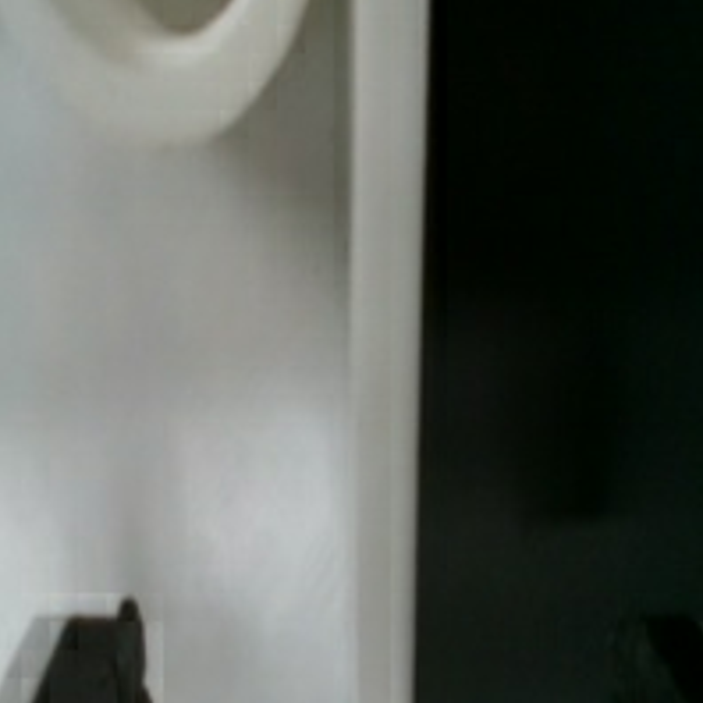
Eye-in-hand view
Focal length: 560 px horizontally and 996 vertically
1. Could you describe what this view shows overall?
The left side shows a smooth, pale grey surface with a curved, ring-like piece at the top, and a pale upright strip runs along its right edge. The right side is almost entirely black, and dark shapes poke in at the bottom corners.
2. point <459, 104> further than 0.2 metres from cam
Yes or no?
No
3. Check whether the distance from the camera to the spot near <186, 360> is below 0.2 metres. Yes or no?
Yes
4. Guess how far point <413, 488> is from the lens. (Unit: m)
Around 0.096 metres.
5. What's the distance to point <26, 498> from the camera position (m)?
Approximately 0.091 metres.
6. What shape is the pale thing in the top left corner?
It looks like part of a rounded ring, with a curved lower edge.
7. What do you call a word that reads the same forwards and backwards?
It is called a palindrome.
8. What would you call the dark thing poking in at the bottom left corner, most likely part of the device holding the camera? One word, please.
Gripper
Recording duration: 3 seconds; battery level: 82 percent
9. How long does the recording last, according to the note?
3 seconds
